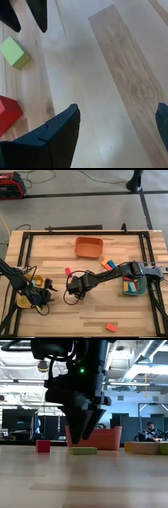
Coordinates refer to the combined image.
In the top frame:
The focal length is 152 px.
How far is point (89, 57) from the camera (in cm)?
21.1
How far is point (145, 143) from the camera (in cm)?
15.7
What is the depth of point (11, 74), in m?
0.247
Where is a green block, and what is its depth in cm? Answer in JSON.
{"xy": [14, 52], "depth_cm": 24.5}
